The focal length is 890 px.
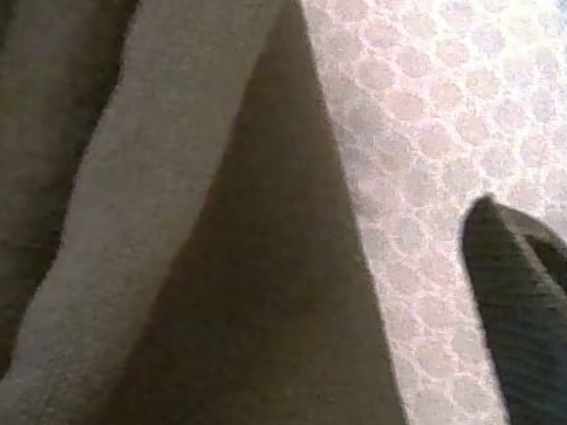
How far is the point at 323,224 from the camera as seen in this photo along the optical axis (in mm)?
127

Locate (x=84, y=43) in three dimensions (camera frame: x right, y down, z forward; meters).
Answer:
(-0.025, -0.021, 0.108)

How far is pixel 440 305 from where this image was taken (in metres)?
0.15

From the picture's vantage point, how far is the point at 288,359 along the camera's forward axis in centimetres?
11.9

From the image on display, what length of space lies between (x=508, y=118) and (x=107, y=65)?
0.08m

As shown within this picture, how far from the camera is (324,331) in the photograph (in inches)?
4.79

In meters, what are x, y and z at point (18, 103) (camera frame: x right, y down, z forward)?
(-0.033, -0.014, 0.107)

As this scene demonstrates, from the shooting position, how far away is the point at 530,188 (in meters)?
0.16

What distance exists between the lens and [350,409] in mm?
118

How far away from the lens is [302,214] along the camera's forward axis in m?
0.13

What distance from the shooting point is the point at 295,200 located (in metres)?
0.13

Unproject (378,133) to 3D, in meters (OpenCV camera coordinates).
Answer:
(0.016, -0.014, 0.160)

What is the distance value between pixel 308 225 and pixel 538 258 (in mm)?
41

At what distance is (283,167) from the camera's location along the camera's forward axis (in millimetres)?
126

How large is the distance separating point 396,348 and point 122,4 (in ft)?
0.23
